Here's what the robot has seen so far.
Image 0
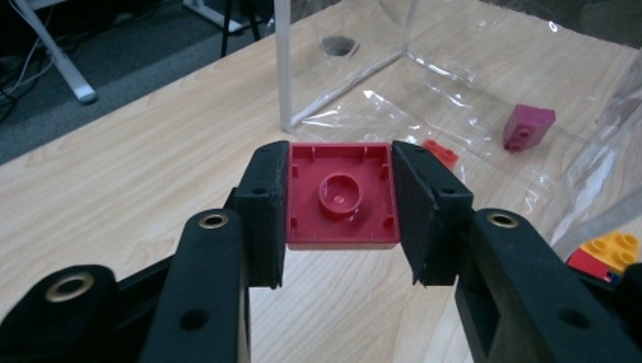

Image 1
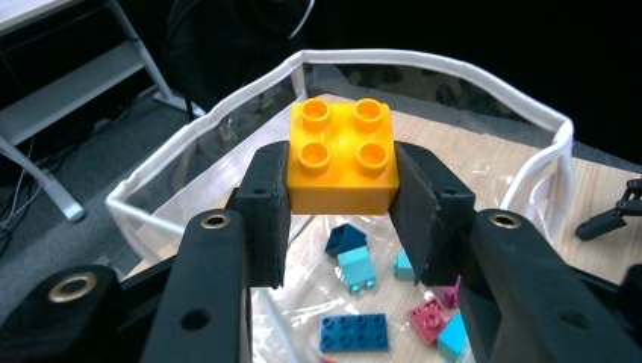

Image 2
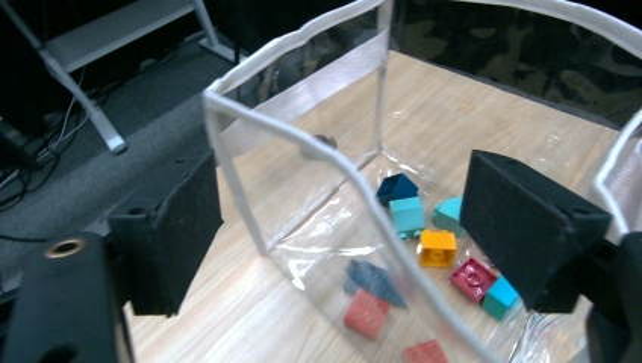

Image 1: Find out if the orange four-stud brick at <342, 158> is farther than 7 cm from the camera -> Yes
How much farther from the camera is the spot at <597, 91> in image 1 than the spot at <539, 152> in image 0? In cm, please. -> 44.8 cm
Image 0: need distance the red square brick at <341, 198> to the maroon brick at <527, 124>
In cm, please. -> 25.4 cm
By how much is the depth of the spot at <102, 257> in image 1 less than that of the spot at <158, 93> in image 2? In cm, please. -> 50.8 cm
